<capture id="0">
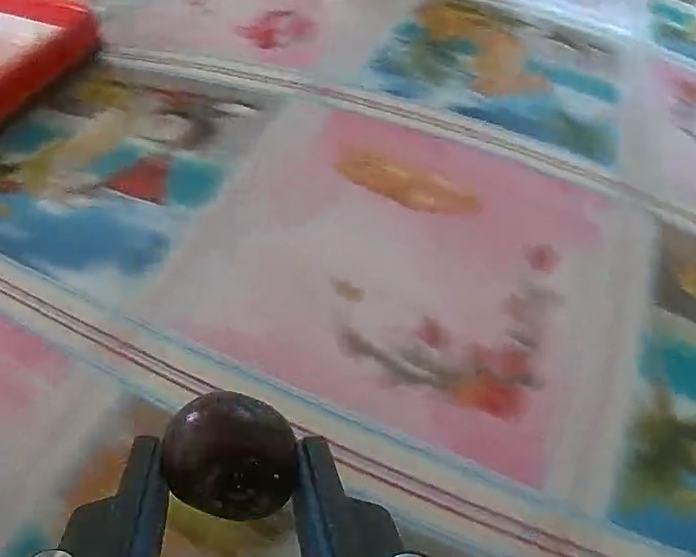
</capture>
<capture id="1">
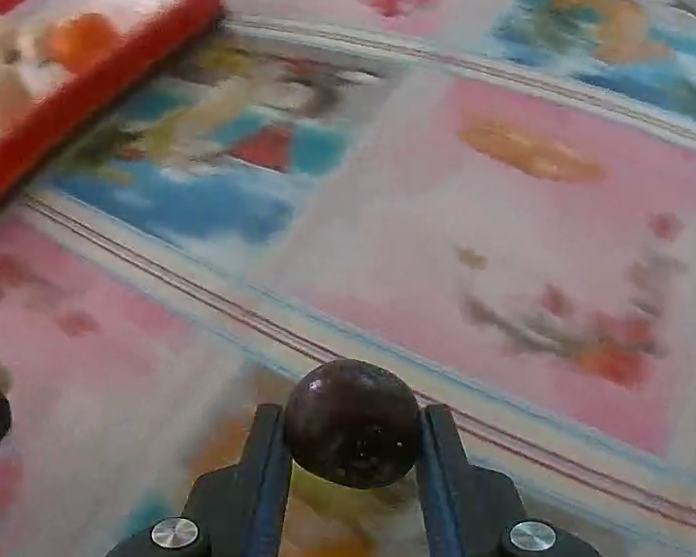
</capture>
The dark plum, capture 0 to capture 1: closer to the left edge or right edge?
right edge

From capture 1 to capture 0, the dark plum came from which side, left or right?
right

